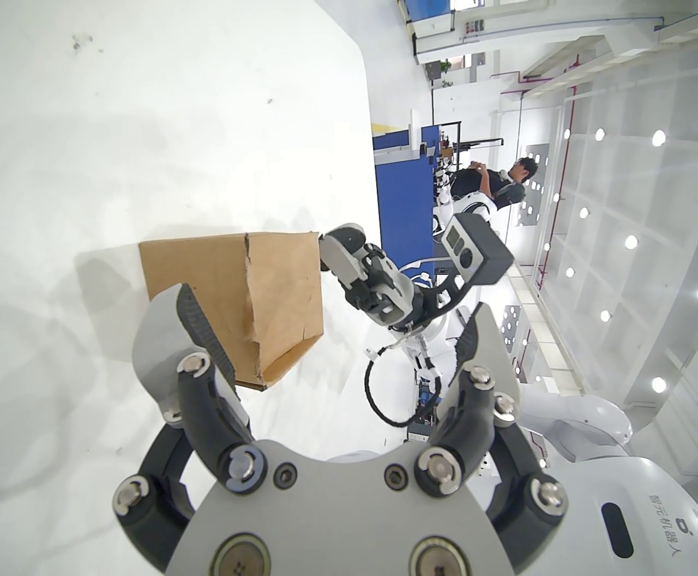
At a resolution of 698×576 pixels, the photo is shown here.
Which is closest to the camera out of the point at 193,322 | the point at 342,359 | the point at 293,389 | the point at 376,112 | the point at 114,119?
the point at 193,322

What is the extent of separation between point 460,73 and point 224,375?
778.8 centimetres

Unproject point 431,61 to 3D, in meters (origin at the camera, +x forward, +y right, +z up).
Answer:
(5.143, 1.897, 4.829)

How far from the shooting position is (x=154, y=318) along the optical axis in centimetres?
8.7

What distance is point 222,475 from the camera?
0.057 m

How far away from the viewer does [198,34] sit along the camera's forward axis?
176 mm

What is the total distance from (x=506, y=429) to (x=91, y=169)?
0.212 m

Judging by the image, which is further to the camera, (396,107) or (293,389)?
(396,107)

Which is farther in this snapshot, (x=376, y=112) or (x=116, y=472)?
(x=376, y=112)

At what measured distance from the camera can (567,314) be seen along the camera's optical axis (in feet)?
19.346

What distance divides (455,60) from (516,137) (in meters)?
2.142

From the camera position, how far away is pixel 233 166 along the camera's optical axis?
0.219m

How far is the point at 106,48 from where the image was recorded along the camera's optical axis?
12.4 centimetres

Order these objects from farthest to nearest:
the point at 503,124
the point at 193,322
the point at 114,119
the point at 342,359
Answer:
the point at 503,124, the point at 342,359, the point at 114,119, the point at 193,322

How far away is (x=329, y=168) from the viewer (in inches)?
15.89

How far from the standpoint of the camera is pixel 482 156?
16.824ft

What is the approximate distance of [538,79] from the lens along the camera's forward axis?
5229 mm

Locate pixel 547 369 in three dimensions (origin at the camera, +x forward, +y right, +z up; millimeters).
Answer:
(5764, 4768, -1717)

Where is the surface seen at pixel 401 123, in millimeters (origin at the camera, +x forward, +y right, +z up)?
(4214, 1023, 2830)

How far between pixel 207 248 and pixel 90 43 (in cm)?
12.2

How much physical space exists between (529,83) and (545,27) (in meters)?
1.690

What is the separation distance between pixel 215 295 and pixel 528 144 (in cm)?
781.8

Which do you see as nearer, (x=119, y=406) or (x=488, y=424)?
(x=488, y=424)
